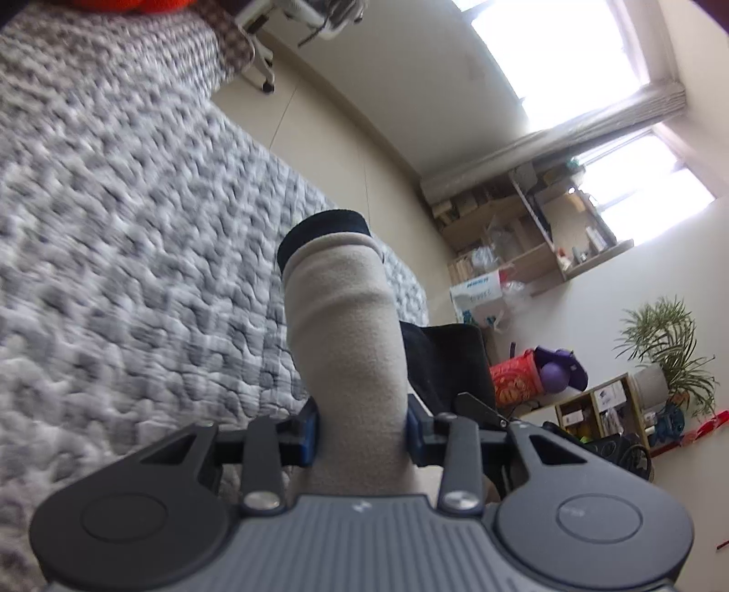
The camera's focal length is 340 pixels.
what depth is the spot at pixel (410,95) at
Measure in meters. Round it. 1.95 meters
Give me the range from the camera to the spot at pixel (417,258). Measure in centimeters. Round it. 191 centimeters
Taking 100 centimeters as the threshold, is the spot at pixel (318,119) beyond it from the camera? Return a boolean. true
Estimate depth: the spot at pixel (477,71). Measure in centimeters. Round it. 176 centimeters
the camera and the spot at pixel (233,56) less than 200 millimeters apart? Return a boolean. false
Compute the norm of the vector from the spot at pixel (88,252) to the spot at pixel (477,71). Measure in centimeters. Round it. 250 centimeters
